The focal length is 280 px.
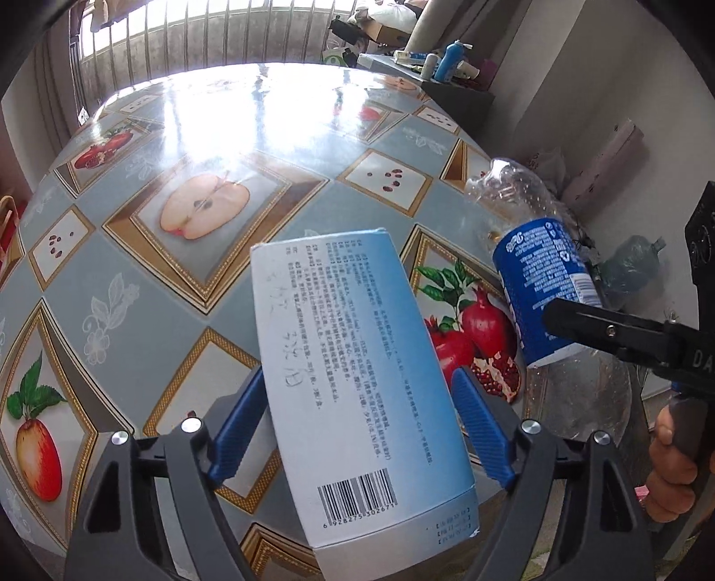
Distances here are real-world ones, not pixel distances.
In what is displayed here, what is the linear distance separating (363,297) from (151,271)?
13.9 cm

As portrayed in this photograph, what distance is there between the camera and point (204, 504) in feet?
0.145

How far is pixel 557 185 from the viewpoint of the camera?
3.679ft

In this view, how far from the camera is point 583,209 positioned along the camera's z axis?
1.110m

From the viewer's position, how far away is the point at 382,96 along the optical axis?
328mm

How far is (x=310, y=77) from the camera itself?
327 millimetres

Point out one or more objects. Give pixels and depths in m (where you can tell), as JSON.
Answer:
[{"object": "dark cabinet", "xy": [460, 96], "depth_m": 0.807}, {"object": "window bars", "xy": [178, 45]}]

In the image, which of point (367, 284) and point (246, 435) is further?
point (367, 284)

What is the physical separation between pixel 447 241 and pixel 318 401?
0.161 m

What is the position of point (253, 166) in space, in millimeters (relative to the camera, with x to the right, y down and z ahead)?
(-88, -115, 200)

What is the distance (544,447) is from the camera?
61mm

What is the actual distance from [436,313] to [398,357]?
7.4cm

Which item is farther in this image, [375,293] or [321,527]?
[375,293]

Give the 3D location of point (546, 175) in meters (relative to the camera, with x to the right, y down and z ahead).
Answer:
(1.011, -0.680, 1.098)

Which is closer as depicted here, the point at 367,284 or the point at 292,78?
the point at 367,284

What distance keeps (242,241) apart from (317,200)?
65mm

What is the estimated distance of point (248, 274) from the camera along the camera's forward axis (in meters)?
0.155

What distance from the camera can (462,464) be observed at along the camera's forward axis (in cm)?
9.0
